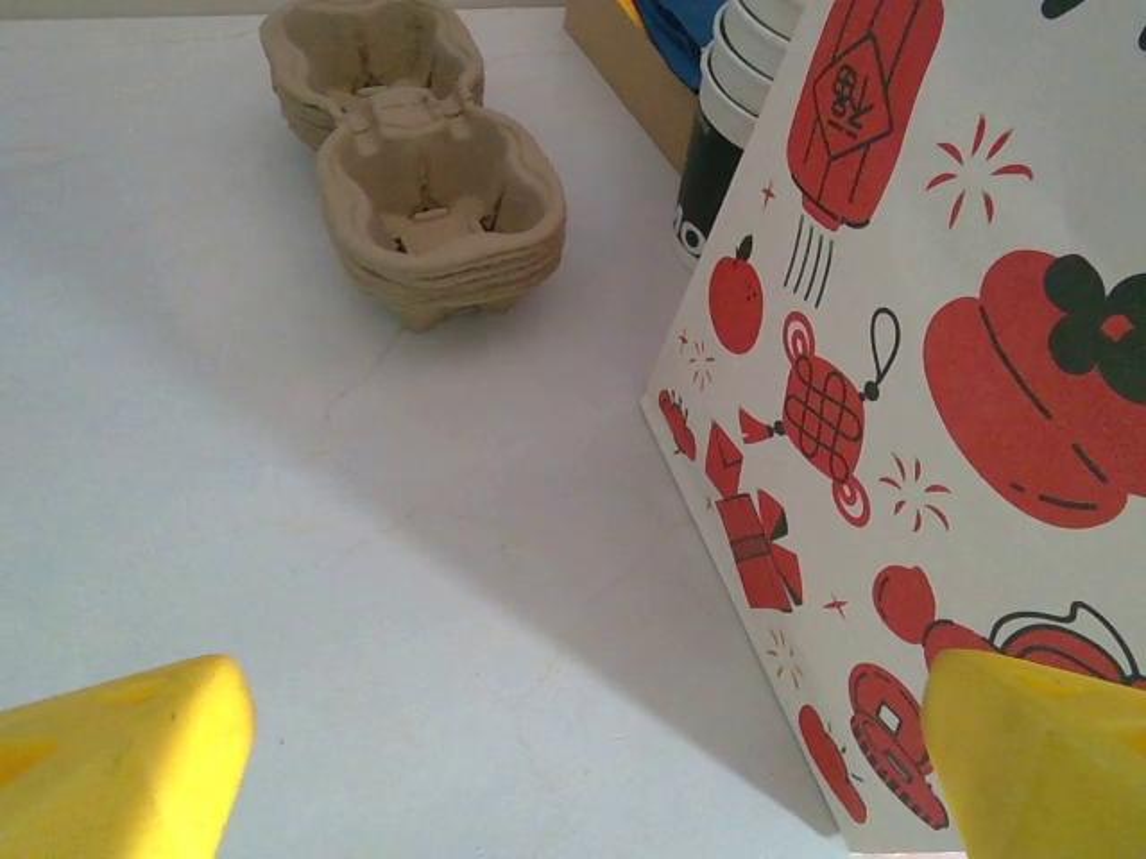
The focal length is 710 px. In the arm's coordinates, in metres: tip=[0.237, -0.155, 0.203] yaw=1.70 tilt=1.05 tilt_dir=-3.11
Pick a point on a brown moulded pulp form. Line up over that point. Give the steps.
Brown moulded pulp form: at (332, 52)
Spot straight below the gripper: (498, 819)
Gap right in the image ≈ -0.116 m
Gap up in the image ≈ 0.370 m
Image right, in the arm's axes = (cos(yaw), sin(yaw)) = (cos(1.70), sin(1.70)) = (-0.129, 0.992)
Image up, in the arm's axes = (-sin(yaw), cos(yaw)) = (-0.992, -0.129)
Move = gap right × image right + gap up × image up = -0.116 × (-0.129, 0.992) + 0.370 × (-0.992, -0.129) = (-0.352, -0.163) m
Goal = tip + move = (0.237, -0.155) + (-0.352, -0.163) = (-0.115, -0.318) m
Length of the move = √((-0.352)² + (-0.163)²) = 0.388 m
Lined up before moving (within 0.02 m)? 0.388 ≥ 0.02, so no
